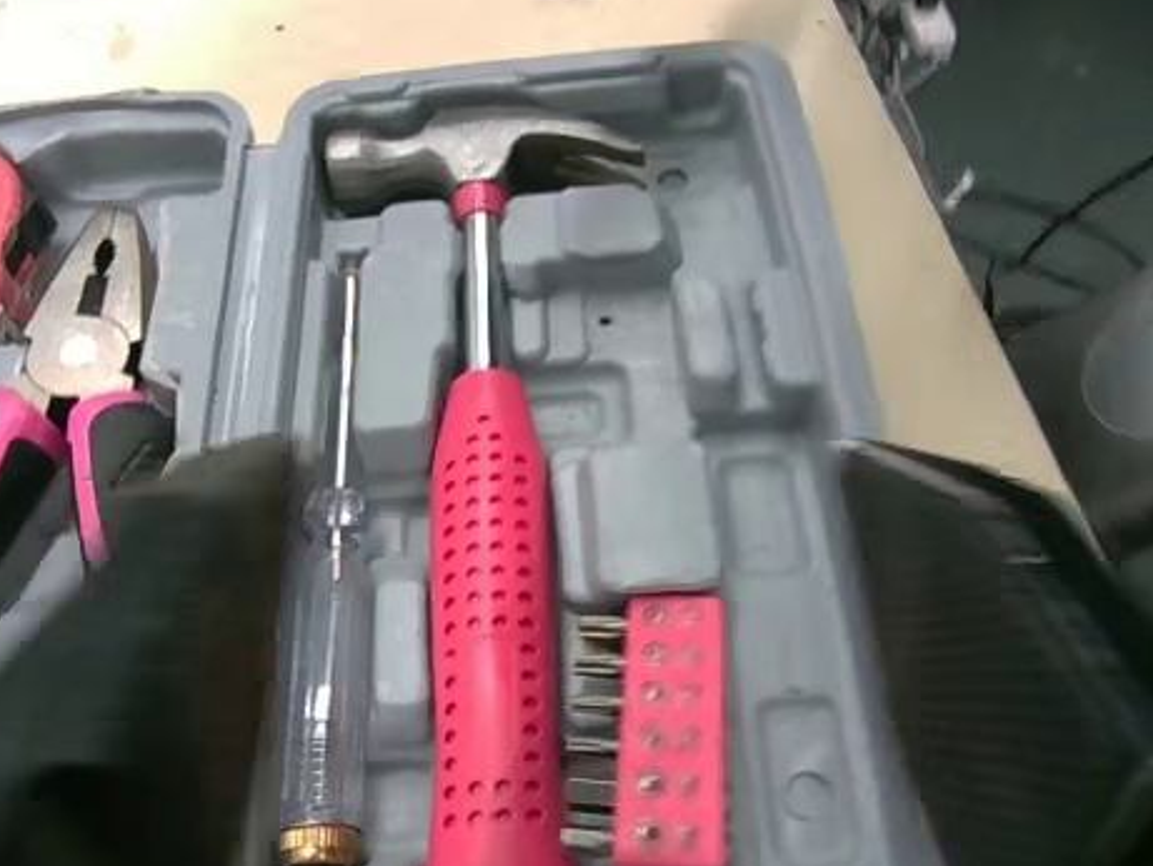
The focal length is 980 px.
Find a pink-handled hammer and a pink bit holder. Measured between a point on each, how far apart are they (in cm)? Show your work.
Pink-handled hammer: at (483, 571), depth ≈ 16.6 cm
Pink bit holder: at (669, 734), depth ≈ 15.2 cm
Difference in the image plane ≈ 3.8 cm
Depth difference = 16.6 − 15.2 = 1.4 cm
Straight-line distance = √(difference in the image plane² + depth difference²) = √(3.8² + 1.4²) = 4.0 cm
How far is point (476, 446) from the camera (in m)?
0.178
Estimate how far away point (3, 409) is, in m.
0.186
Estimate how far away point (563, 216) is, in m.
0.205
